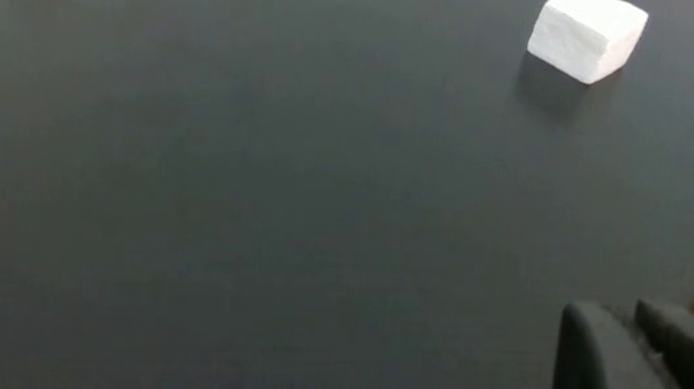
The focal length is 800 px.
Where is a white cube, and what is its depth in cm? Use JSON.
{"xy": [587, 31], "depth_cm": 35.9}
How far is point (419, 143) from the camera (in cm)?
31.6
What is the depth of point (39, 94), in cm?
30.5
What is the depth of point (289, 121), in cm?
31.6
